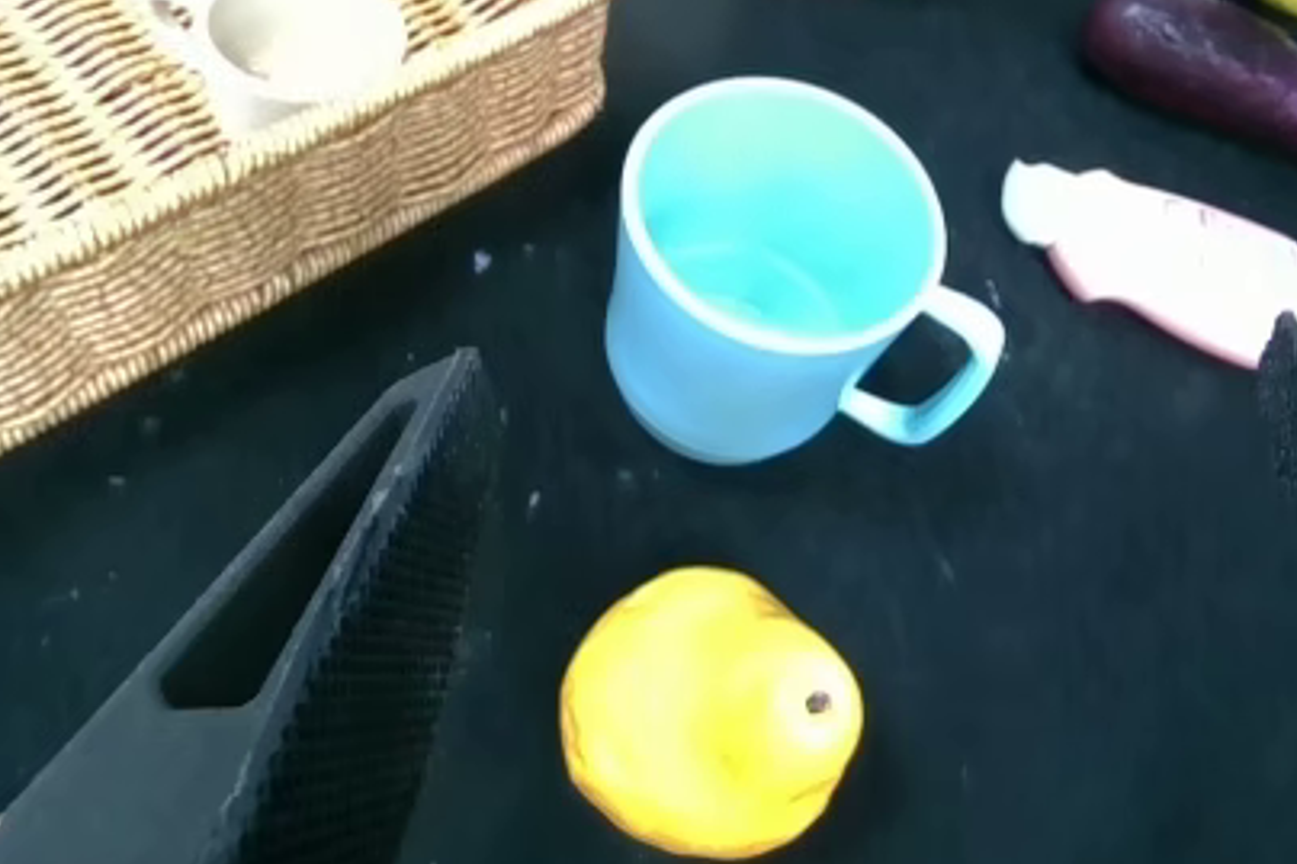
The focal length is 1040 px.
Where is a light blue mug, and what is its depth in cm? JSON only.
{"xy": [781, 210], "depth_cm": 30.4}
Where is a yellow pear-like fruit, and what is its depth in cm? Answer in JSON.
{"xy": [707, 685], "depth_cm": 22.9}
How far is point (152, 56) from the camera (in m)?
0.32
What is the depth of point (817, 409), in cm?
28.4
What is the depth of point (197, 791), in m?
0.07
